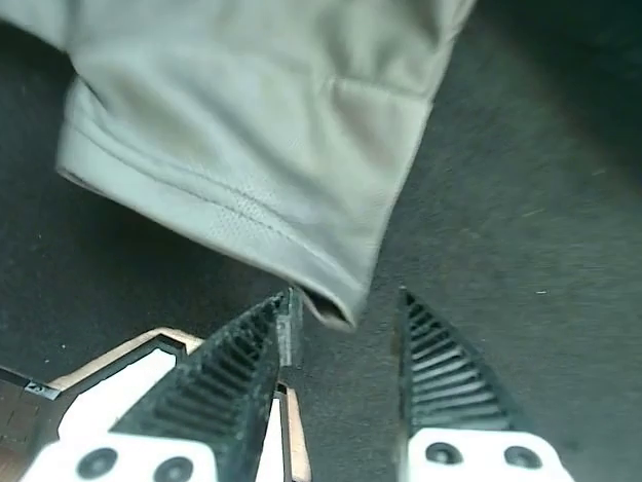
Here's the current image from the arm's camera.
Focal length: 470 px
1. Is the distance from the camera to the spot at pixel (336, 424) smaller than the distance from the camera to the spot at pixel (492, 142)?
no
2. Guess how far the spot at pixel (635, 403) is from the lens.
26.9 centimetres
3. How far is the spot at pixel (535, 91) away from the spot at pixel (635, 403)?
18.8 centimetres
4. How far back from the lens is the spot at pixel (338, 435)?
25.1 centimetres
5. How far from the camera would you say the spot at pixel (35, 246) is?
21.0 centimetres
